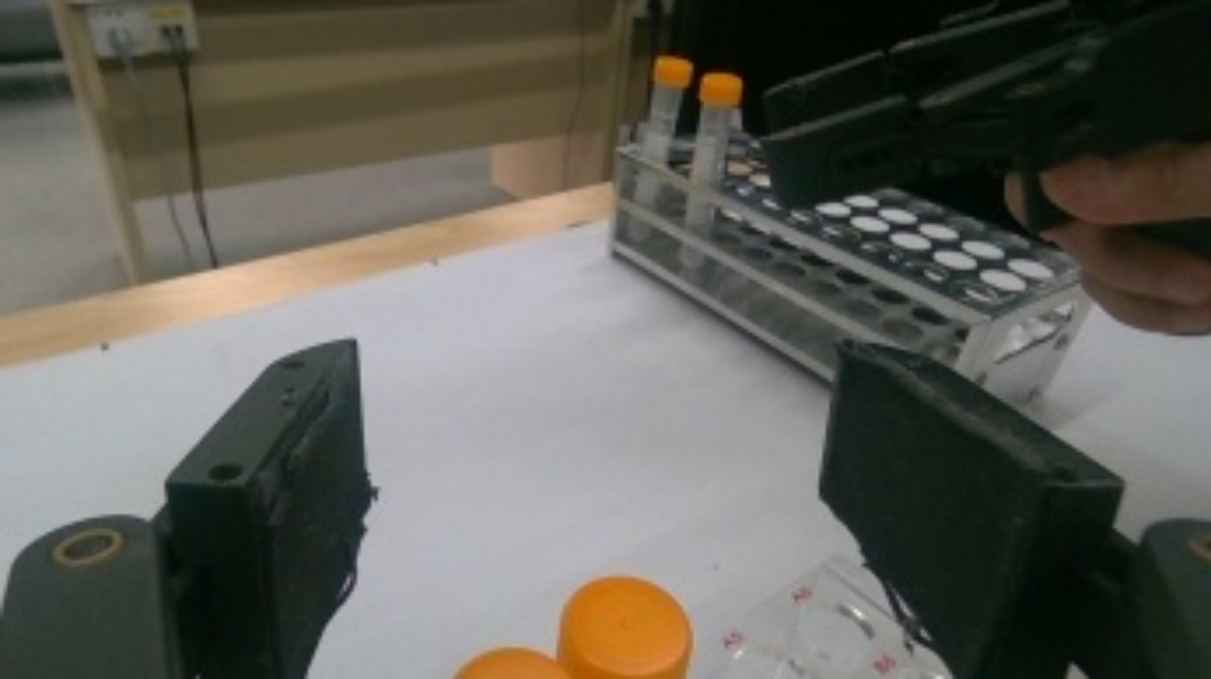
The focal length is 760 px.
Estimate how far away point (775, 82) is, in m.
1.479
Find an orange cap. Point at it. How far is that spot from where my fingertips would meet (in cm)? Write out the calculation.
Where the fingertips would meet: at (584, 394), depth ≈ 11.2 cm
Orange cap: at (624, 624), depth ≈ 11.8 cm
Ahead = object depth - fingertip depth = 11.8 - 11.2 = 0.6 cm
Right of the fingertips ≈ 0.7 cm
Down from the fingertips ≈ 3.6 cm
Total distance = √(ahead² + right² + down²) = √(0.6² + 0.7² + 3.6²) = 3.7 cm
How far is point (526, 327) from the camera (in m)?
0.433
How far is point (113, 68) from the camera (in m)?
1.344
